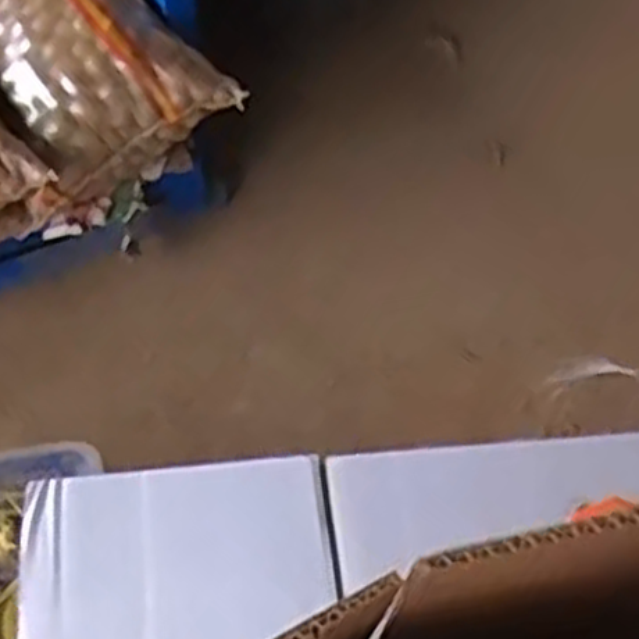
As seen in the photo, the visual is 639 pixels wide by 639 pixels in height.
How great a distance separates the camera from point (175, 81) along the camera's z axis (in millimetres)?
1605

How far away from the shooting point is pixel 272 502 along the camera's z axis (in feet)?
2.658

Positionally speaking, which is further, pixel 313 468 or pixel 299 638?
pixel 313 468

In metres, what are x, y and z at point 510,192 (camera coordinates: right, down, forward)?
(0.350, -0.233, 2.015)

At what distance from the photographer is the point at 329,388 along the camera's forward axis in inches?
67.54

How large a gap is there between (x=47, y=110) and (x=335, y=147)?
24.28 inches

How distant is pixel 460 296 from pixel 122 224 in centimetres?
63.1

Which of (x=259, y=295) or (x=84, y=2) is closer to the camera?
(x=84, y=2)

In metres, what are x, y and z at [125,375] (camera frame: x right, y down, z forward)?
(-0.313, 0.091, 1.709)

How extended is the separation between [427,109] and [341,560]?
138.0 cm

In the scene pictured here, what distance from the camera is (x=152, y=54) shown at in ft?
5.216

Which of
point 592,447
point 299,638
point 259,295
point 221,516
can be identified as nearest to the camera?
point 299,638

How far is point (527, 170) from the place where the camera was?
202.2cm

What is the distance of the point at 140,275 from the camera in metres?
1.841

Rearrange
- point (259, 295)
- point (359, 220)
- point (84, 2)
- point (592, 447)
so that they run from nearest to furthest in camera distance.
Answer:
1. point (592, 447)
2. point (84, 2)
3. point (259, 295)
4. point (359, 220)

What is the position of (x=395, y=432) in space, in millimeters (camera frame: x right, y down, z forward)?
(117, 176, 1673)

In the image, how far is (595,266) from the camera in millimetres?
2003

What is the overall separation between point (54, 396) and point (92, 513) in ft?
2.993

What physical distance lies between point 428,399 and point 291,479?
877mm

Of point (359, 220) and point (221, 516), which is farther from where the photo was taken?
point (359, 220)

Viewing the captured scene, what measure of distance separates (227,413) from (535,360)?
0.486m

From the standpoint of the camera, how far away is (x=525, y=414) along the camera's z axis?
64.85 inches

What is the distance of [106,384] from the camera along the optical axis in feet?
5.585
